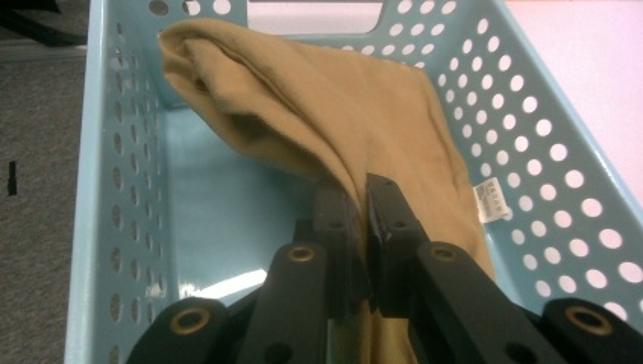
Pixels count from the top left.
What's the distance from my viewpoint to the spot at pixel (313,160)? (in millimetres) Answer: 114 mm
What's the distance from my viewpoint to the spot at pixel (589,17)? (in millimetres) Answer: 352 mm
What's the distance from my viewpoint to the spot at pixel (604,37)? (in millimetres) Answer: 342 mm
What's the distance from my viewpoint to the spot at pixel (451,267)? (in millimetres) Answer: 67 mm
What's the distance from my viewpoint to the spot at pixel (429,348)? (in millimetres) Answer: 67 mm
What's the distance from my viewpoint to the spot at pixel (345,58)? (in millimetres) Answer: 210 mm
